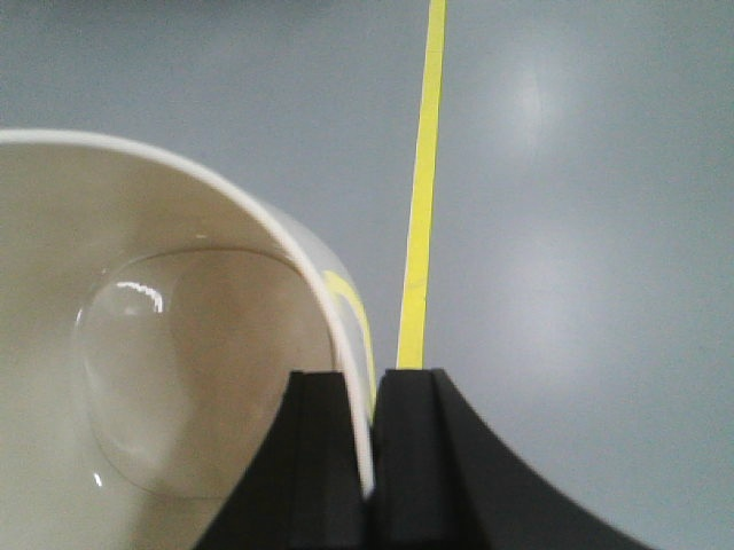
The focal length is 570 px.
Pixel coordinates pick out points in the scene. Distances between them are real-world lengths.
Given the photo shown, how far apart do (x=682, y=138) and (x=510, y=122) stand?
46.1cm

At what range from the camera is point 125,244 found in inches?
7.47

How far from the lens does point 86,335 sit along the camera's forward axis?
207 mm

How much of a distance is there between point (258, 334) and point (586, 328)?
1.128 m

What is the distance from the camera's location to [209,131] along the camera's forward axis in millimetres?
1444

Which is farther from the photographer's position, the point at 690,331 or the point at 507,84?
the point at 507,84

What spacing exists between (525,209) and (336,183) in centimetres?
49.8

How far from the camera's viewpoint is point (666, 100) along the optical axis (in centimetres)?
168.8

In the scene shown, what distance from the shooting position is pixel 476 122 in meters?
1.688

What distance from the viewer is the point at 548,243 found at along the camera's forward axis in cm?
137.4

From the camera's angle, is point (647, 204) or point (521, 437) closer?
point (521, 437)

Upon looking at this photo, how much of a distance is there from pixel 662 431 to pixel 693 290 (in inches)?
14.06

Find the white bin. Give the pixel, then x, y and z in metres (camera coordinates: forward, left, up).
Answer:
[173,288], at (0.213, 0.072, -0.012)

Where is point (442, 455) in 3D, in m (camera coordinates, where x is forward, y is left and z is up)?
(0.094, -0.012, -0.033)

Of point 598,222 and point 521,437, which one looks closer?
point 521,437

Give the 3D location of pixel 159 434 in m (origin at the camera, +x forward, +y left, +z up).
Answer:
(0.215, 0.078, -0.067)

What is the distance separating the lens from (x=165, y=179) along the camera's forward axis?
14.8 centimetres

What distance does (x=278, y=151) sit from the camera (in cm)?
157.3
